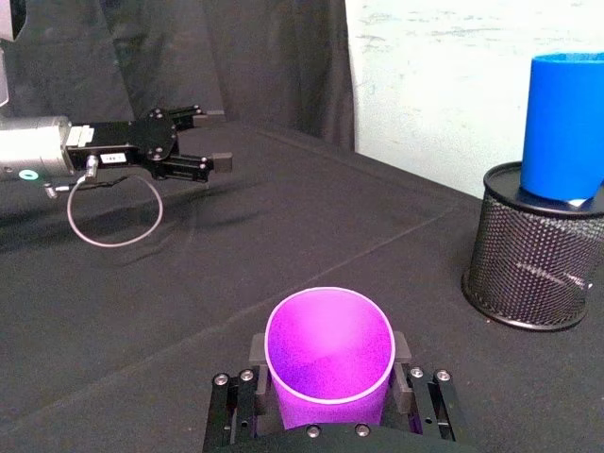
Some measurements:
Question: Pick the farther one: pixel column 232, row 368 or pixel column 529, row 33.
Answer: I'd go with pixel column 529, row 33.

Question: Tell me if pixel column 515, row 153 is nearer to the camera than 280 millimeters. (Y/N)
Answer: N

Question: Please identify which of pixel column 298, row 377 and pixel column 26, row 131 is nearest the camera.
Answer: Pretty sure it's pixel column 298, row 377.

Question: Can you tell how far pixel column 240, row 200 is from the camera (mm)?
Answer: The depth is 492 millimeters.

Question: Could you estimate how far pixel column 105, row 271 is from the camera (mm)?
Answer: Roughly 369 millimeters.

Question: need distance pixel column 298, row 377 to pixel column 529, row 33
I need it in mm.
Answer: About 665 millimeters.

